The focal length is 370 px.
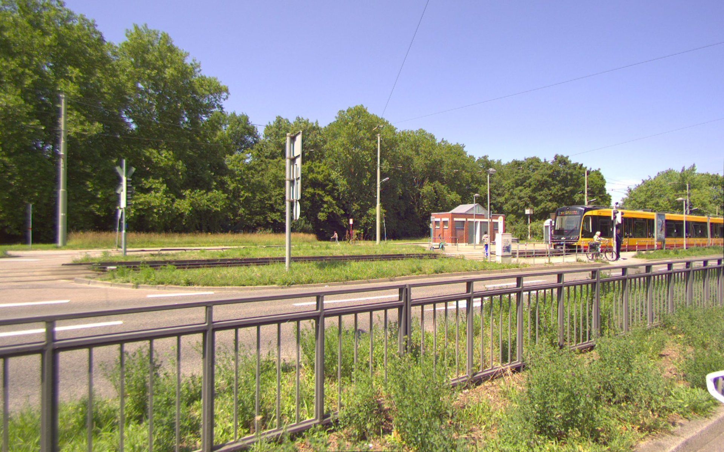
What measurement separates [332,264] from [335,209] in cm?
4273

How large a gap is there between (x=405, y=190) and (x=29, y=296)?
65.7 metres

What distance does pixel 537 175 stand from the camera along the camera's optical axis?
66.2 m

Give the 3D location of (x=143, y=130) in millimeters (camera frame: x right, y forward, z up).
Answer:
(-23380, 39266, 9998)

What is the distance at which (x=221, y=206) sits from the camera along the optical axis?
42.1 metres

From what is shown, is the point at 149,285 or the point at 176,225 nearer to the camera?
the point at 149,285

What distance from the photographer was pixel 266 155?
6269cm

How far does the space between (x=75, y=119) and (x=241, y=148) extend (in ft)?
128

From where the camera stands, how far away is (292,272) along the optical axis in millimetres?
11450

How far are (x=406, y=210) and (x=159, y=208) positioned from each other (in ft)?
168

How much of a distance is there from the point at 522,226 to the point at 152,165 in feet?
156

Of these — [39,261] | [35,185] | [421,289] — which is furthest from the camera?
[35,185]

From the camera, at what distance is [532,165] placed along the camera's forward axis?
71.6m

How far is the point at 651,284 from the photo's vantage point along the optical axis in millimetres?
5677

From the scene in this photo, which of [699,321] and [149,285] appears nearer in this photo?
[699,321]

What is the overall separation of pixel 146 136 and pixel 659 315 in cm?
4512

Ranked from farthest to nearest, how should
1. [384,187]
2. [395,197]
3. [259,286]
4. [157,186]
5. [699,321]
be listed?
[395,197]
[384,187]
[157,186]
[259,286]
[699,321]

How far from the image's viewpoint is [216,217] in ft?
151

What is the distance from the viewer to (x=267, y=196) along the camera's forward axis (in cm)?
5222

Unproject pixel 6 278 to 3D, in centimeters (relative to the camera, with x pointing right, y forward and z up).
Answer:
(-994, 1030, -134)

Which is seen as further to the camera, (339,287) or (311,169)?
(311,169)

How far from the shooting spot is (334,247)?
77.2ft

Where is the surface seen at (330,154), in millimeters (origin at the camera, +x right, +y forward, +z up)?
(-6099, 66590, 12882)
